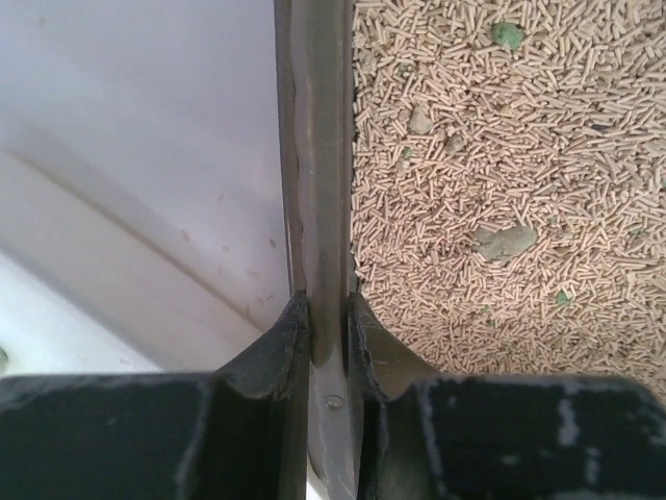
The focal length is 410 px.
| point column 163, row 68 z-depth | 20 cm. |
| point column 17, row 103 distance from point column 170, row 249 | 12 cm. |
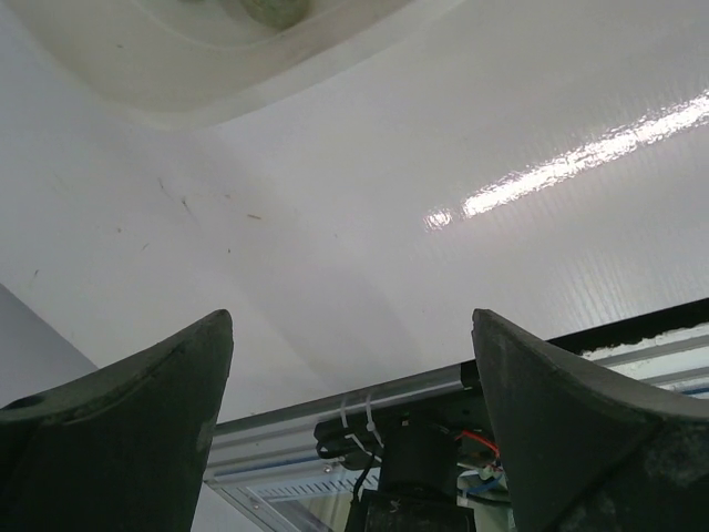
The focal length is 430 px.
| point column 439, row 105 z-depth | 22 cm. |
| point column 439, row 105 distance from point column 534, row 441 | 18 cm. |
